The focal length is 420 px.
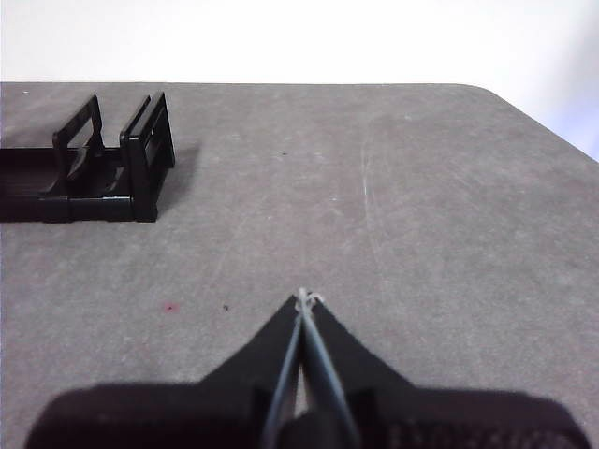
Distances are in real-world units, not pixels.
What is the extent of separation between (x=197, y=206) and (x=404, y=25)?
19.37 inches

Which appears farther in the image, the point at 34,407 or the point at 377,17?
the point at 377,17

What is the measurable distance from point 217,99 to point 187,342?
470 mm

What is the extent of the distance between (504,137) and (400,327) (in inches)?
15.10

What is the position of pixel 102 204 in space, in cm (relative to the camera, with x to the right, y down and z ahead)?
(-17.1, -1.6, 35.5)

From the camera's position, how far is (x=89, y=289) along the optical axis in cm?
29.2

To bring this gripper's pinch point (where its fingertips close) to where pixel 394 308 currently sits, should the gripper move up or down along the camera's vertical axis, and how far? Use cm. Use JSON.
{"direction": "down", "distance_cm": 3.2}

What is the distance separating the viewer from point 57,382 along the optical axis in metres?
0.231

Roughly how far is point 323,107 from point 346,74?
0.402 ft

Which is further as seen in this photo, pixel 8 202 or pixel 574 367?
pixel 8 202

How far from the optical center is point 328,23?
2.194 feet

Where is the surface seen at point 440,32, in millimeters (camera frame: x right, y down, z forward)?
(217, -311, 690)

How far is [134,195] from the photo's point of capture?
35.4 cm

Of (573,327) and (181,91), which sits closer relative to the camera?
(573,327)

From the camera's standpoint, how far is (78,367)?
0.240m

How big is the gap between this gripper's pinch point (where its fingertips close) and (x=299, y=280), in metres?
0.176

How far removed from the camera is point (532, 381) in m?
0.246

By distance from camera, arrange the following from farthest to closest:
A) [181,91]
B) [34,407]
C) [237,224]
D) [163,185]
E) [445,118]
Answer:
[181,91] > [445,118] > [163,185] > [237,224] > [34,407]

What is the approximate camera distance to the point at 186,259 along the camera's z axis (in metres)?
0.324

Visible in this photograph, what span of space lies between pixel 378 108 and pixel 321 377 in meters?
0.592

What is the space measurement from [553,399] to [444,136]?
0.382 m

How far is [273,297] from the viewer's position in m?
0.293

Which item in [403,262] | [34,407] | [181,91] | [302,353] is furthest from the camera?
[181,91]

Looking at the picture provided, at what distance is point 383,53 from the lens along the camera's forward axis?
70.2cm

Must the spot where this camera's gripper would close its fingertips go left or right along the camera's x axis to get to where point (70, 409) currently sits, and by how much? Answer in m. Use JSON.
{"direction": "left", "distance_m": 0.029}

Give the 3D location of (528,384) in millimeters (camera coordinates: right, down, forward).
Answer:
(127, 93, 244)

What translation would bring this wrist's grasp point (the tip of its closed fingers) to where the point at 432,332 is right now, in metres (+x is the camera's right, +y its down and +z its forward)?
(0.081, 0.045, 0.139)
